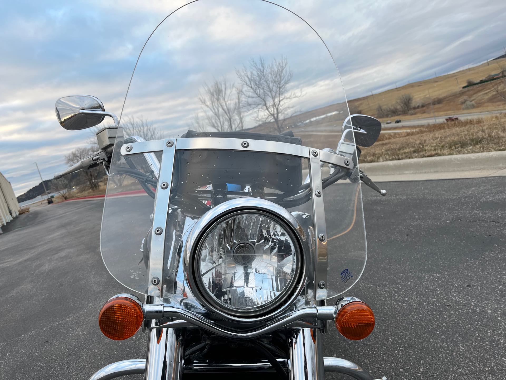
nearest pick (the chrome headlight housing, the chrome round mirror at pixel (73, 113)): The chrome headlight housing
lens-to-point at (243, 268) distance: 0.684 metres
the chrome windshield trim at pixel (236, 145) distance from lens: 0.783 metres
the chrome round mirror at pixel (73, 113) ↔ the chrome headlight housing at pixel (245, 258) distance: 0.592 metres
